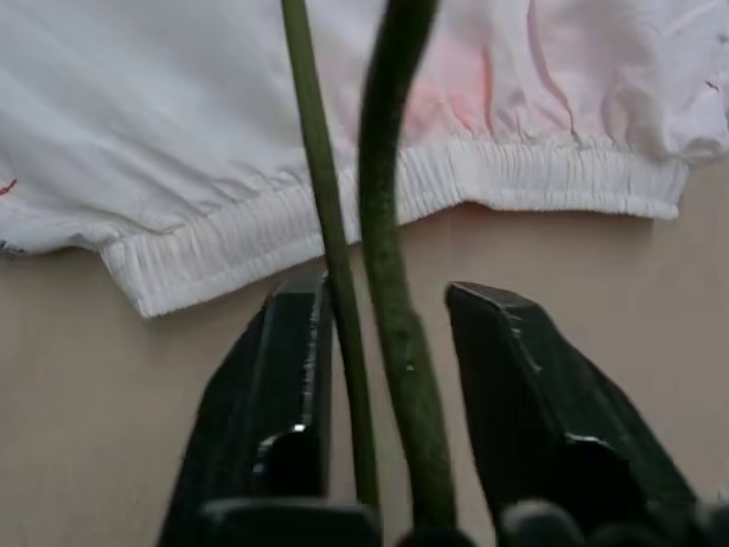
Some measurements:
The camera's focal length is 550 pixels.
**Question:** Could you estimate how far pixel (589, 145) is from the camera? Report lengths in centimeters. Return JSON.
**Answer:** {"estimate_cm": 23}

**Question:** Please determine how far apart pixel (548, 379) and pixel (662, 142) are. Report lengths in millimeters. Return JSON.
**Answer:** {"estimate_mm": 212}

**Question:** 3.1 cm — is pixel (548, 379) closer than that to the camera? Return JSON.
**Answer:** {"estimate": false}

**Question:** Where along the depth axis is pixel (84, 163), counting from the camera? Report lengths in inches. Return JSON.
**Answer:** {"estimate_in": 6}

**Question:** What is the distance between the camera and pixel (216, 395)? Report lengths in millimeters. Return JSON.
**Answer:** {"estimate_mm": 65}

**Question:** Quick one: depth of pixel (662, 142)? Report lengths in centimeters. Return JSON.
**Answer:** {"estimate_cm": 24}

